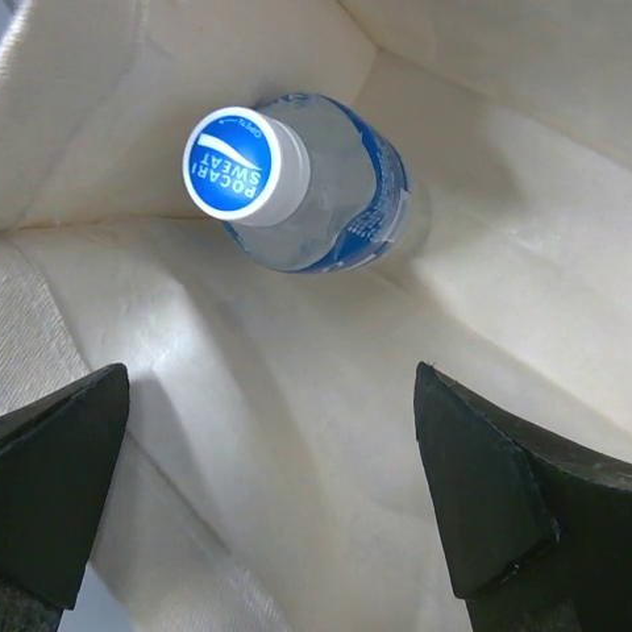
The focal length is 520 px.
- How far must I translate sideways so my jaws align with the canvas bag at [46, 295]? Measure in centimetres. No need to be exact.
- Left by 6 centimetres.
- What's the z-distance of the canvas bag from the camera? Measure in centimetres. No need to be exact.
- 14 centimetres.
